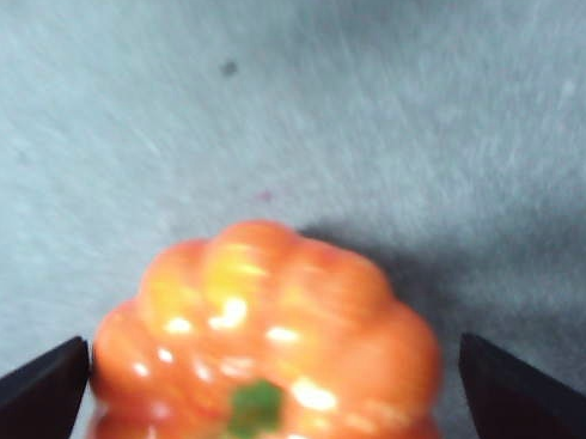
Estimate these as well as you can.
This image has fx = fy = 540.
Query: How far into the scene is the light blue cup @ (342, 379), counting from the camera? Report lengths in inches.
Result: I can't answer that: there isn't a light blue cup in the photo.
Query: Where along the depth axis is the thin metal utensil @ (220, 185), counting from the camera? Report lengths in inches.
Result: I don't see a thin metal utensil.
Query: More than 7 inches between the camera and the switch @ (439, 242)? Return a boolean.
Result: I can't find the switch in this picture.
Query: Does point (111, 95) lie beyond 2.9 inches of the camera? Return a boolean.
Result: True
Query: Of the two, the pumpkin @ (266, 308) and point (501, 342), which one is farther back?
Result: Point (501, 342) is farther.
